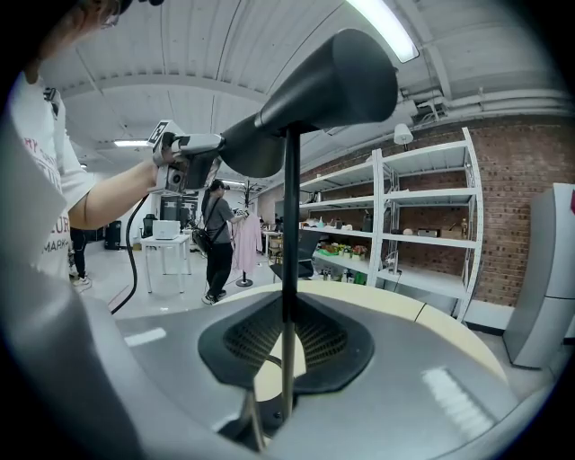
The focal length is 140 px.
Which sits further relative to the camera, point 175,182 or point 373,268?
point 373,268

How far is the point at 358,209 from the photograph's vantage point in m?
2.196

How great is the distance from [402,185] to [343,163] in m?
1.291

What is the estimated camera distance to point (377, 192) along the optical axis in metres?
1.283

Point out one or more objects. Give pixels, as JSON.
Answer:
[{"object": "pole", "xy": [290, 269]}]

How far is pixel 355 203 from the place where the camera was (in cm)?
176.3

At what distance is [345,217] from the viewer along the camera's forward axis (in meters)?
2.464

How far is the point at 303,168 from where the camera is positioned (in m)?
3.606

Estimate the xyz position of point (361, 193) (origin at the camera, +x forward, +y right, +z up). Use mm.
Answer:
(2162, 1259, 580)

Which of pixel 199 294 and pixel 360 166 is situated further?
pixel 199 294

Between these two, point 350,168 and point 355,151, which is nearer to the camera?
point 350,168

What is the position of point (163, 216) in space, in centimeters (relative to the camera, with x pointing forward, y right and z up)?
(451.6, -526.5, 42.0)

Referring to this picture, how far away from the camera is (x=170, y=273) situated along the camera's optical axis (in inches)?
85.30

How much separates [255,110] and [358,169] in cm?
186.5

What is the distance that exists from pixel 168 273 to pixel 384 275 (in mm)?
3634

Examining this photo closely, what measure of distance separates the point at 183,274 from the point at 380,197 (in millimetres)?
3542

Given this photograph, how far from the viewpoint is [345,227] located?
5.867 feet

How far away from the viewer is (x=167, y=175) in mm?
198
